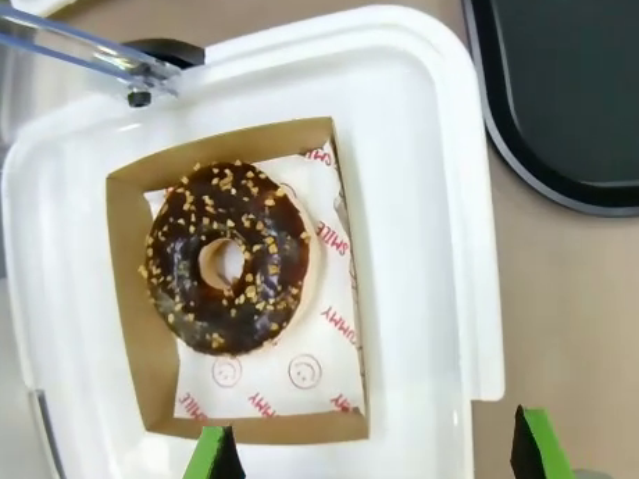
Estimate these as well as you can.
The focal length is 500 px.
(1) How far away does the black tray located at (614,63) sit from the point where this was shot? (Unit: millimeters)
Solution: 200 millimeters
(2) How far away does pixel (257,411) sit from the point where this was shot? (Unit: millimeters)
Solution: 251 millimeters
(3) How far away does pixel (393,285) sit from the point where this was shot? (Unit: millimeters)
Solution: 234 millimeters
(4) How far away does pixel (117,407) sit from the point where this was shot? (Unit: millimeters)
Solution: 300 millimeters
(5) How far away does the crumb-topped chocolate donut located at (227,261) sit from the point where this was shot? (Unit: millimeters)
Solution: 260 millimeters
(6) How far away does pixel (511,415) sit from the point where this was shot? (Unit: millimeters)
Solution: 221 millimeters
